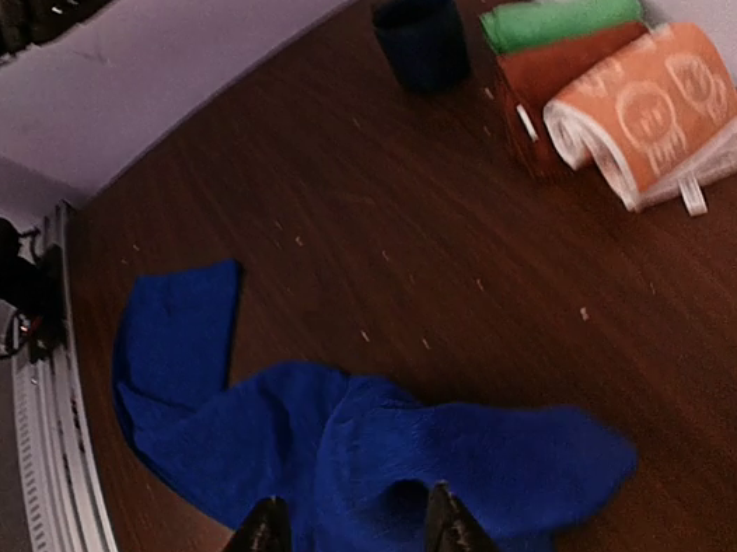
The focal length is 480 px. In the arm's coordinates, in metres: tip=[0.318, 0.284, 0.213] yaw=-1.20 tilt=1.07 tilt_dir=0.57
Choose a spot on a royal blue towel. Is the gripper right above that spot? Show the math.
Royal blue towel: at (206, 451)
Spot straight below the gripper: (475, 542)
Offset right in the image ≈ -0.193 m
Offset up in the image ≈ 0.072 m
Image right, in the arm's axes = (cos(yaw), sin(yaw)) = (cos(-1.20), sin(-1.20)) = (0.362, -0.932)
Image up, in the arm's axes = (-sin(yaw), cos(yaw)) = (0.932, 0.362)
Move = offset right · image right + offset up · image up = -0.193 · (0.362, -0.932) + 0.072 · (0.932, 0.362) = (-0.003, 0.206) m
New position = tip + move = (0.318, 0.284) + (-0.003, 0.206) = (0.315, 0.490) m
Distance to move = √((-0.003)² + 0.206²) = 0.206 m
Lined up (within 0.02 m)? 0.206 ≥ 0.02, so no
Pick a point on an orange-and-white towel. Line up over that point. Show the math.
Orange-and-white towel: at (655, 114)
Spot straight below the gripper: (475, 542)
Offset right in the image ≈ 0.175 m
Offset up in the image ≈ 0.229 m
Image right, in the arm's axes = (cos(yaw), sin(yaw)) = (cos(-1.20), sin(-1.20)) = (0.362, -0.932)
Image up, in the arm's axes = (-sin(yaw), cos(yaw)) = (0.932, 0.362)
Move = offset right · image right + offset up · image up = 0.175 · (0.362, -0.932) + 0.229 · (0.932, 0.362) = (0.277, -0.080) m
New position = tip + move = (0.318, 0.284) + (0.277, -0.080) = (0.595, 0.204) m
Distance to move = √(0.277² + (-0.080)²) = 0.288 m
Lined up before moving (within 0.02 m)? 0.288 ≥ 0.02, so no
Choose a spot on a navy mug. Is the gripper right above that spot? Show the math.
Navy mug: at (421, 34)
Spot straight below the gripper: (475, 542)
Offset right in the image ≈ 0.027 m, ignoring height (the point only appears left of the landing spot because of the viewpoint)
Offset up in the image ≈ 0.405 m
Image right, in the arm's axes = (cos(yaw), sin(yaw)) = (cos(-1.20), sin(-1.20)) = (0.362, -0.932)
Image up, in the arm's axes = (-sin(yaw), cos(yaw)) = (0.932, 0.362)
Move = offset right · image right + offset up · image up = 0.027 · (0.362, -0.932) + 0.405 · (0.932, 0.362) = (0.387, 0.121) m
New position = tip + move = (0.318, 0.284) + (0.387, 0.121) = (0.705, 0.405) m
Distance to move = √(0.387² + 0.121²) = 0.405 m
Lined up (within 0.02 m)? 0.405 ≥ 0.02, so no
